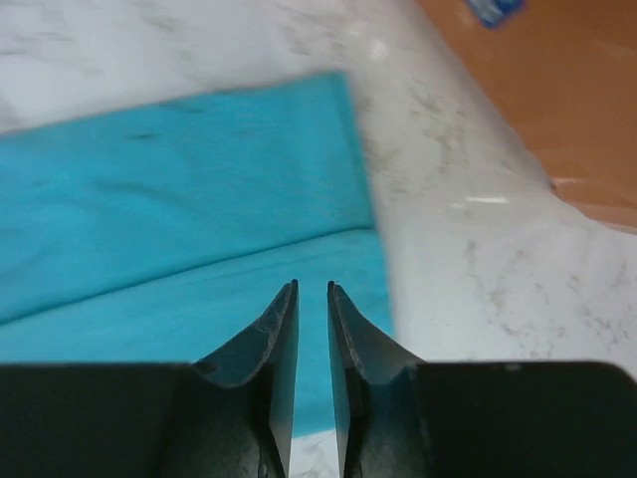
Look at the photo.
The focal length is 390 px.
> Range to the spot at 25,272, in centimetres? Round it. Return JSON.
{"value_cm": 21}
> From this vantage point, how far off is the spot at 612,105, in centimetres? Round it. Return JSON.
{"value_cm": 13}
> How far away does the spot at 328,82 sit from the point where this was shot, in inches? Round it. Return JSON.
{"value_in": 8}
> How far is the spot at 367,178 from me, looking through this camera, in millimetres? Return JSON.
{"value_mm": 219}
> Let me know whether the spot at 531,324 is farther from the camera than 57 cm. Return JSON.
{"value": false}
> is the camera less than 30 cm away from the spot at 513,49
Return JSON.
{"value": true}
